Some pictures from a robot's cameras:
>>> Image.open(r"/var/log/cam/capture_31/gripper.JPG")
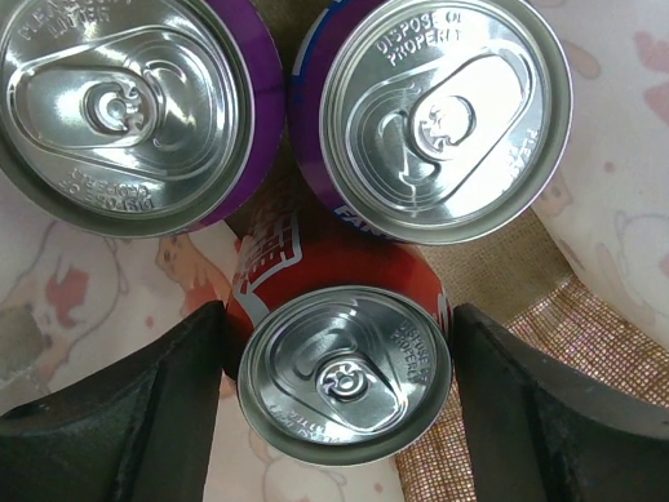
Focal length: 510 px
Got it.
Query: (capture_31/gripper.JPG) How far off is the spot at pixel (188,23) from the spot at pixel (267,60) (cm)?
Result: ~1.8 cm
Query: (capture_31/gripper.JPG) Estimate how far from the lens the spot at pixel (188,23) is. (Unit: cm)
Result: ~9.2 cm
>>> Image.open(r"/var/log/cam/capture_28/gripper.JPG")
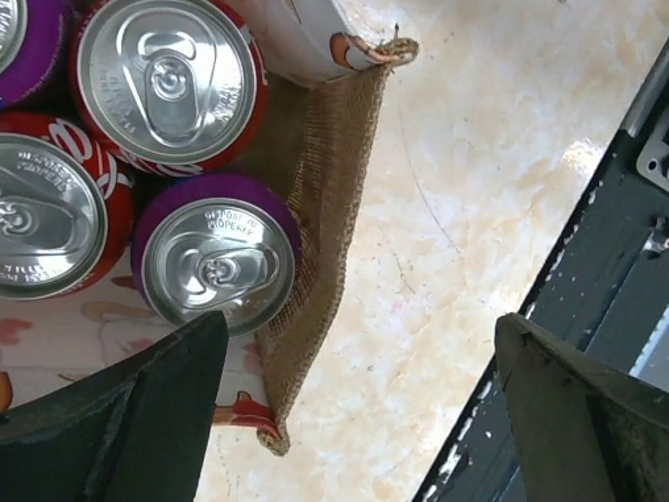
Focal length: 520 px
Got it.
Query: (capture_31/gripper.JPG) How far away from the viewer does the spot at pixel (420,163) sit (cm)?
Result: ~10.8 cm
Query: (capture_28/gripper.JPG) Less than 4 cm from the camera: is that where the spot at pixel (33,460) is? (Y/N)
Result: N
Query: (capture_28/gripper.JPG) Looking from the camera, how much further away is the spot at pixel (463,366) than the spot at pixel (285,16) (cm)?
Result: ~19.7 cm
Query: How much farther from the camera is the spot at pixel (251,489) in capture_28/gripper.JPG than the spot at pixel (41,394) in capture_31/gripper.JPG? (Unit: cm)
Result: 25.1 cm
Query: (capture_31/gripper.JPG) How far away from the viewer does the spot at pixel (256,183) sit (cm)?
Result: ~11.3 cm
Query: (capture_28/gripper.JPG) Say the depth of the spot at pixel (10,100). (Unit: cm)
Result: ~17.1 cm
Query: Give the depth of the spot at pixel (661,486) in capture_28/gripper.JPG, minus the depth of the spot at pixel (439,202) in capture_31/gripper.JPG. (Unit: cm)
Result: -4.8 cm
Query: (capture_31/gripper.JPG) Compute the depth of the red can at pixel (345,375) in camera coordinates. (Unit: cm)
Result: ~12.4 cm
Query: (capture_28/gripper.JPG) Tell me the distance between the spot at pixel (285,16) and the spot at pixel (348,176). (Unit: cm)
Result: ~5.6 cm
